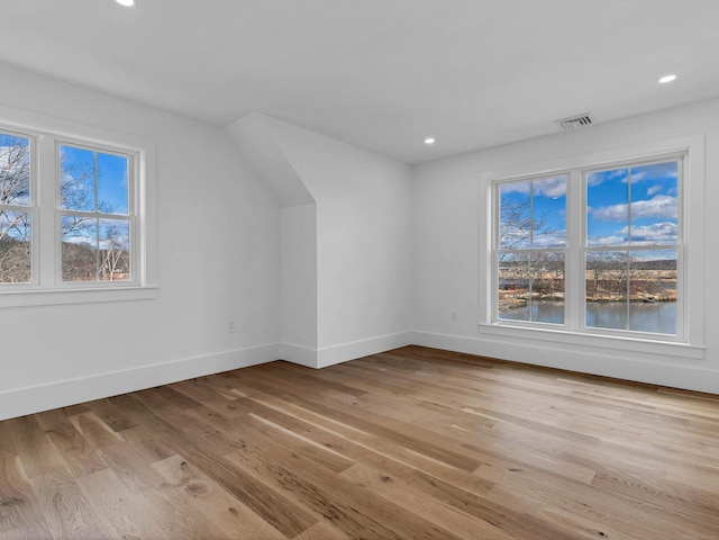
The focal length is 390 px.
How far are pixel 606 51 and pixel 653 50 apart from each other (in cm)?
31

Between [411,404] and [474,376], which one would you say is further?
[474,376]

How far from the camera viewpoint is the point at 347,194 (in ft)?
15.7

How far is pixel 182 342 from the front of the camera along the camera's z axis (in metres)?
3.89

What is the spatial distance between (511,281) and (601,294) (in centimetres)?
99

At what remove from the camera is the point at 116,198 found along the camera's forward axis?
3574 millimetres

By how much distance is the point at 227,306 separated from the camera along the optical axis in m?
4.25

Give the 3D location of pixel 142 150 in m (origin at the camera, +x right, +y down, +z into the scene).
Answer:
(-2.02, -1.11, 3.61)

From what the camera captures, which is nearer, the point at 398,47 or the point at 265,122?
the point at 398,47

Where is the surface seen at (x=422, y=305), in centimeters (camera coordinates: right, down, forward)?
(92, 51, 562)

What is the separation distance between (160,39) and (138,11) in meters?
0.28

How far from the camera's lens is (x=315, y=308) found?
4383mm

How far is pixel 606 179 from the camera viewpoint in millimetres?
4230

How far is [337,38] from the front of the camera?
2574 mm

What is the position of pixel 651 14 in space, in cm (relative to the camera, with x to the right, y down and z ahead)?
(174, -152, 232)

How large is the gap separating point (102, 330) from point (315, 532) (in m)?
2.71

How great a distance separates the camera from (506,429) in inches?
107

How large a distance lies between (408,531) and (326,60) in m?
2.94

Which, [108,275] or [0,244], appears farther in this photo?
[108,275]

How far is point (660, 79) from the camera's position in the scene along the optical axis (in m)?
3.12

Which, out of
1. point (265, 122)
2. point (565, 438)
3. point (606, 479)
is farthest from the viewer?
point (265, 122)

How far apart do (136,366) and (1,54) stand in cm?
258

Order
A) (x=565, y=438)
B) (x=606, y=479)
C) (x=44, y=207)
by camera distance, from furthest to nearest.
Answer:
(x=44, y=207)
(x=565, y=438)
(x=606, y=479)
